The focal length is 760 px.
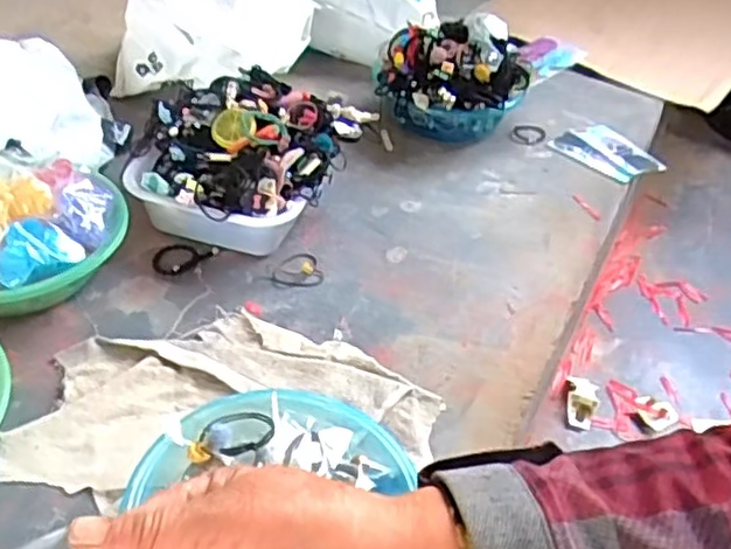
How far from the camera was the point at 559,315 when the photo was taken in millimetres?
861

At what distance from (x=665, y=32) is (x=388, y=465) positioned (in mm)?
1434

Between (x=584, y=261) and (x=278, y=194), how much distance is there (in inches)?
15.58

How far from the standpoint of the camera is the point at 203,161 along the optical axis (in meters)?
0.88

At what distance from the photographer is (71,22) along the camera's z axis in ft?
4.68

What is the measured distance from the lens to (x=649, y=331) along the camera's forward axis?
3.777 ft

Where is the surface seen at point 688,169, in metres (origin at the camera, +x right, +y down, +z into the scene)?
(0.635, -0.206, 1.487)

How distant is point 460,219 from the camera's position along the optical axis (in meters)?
0.99

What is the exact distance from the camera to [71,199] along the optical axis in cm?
78.4

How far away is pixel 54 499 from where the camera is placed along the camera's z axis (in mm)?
632

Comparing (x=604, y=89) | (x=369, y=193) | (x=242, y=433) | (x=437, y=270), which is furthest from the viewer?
(x=604, y=89)

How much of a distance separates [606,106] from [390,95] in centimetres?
39.9

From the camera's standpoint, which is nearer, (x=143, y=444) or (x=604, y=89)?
(x=143, y=444)

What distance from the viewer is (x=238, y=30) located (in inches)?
46.17

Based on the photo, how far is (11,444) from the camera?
2.185 feet

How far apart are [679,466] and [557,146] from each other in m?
0.93

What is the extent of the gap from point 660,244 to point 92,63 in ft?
3.31

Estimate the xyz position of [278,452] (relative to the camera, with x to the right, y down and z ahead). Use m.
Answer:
(-0.069, 0.142, 0.603)

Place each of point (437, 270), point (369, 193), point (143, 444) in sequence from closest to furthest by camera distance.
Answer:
point (143, 444) → point (437, 270) → point (369, 193)

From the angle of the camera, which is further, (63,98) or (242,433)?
(63,98)

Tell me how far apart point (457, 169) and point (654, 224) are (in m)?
0.47

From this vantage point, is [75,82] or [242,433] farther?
[75,82]

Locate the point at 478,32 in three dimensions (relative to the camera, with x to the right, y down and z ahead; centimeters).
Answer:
(15.8, -33.9, 105.8)
